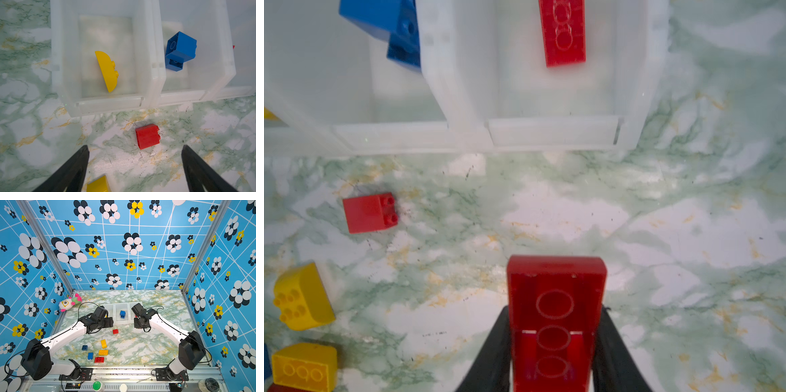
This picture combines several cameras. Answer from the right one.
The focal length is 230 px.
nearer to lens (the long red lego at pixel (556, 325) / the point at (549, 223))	The long red lego at pixel (556, 325).
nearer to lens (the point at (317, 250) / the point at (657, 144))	The point at (657, 144).
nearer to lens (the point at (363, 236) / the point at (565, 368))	The point at (565, 368).
